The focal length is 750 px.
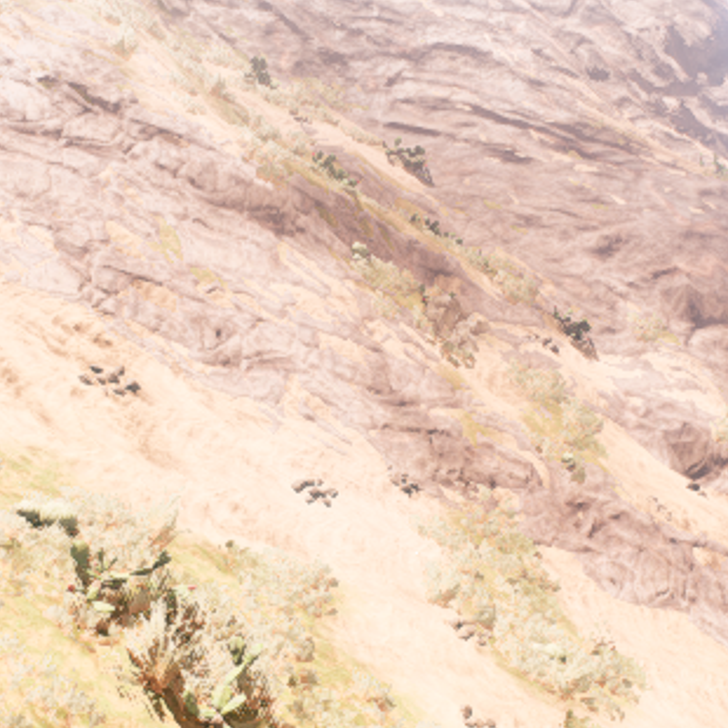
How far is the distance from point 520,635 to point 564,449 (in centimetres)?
470

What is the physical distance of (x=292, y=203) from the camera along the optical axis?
13.6 metres

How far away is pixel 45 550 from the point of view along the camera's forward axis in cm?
526

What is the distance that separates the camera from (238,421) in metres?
9.50

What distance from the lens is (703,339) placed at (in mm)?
18979

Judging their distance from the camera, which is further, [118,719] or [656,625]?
[656,625]

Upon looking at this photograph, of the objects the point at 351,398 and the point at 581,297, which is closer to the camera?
the point at 351,398

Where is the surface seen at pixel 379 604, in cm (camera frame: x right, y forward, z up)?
(14, 748, -247)

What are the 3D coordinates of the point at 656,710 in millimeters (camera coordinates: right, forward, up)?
(3303, 8466, -3964)

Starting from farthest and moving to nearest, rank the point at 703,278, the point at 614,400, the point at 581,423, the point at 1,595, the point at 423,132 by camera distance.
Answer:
1. the point at 423,132
2. the point at 703,278
3. the point at 614,400
4. the point at 581,423
5. the point at 1,595

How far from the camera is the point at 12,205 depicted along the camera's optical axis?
32.6 feet

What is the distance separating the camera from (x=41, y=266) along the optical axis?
31.2 feet

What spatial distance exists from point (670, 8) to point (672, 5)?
274 mm

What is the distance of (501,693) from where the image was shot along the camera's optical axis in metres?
7.03

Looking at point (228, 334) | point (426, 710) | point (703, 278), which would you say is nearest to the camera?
point (426, 710)

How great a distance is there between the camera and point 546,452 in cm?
1212

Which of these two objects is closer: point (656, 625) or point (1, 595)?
point (1, 595)

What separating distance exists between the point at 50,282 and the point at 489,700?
7.12m

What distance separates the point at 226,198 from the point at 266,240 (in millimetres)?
949

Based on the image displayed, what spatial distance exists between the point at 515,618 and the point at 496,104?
20039 millimetres

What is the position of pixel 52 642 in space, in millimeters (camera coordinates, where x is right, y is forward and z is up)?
(-1996, 4558, -1789)

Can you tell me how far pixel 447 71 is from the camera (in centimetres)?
2584

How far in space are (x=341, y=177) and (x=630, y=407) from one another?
7301 mm
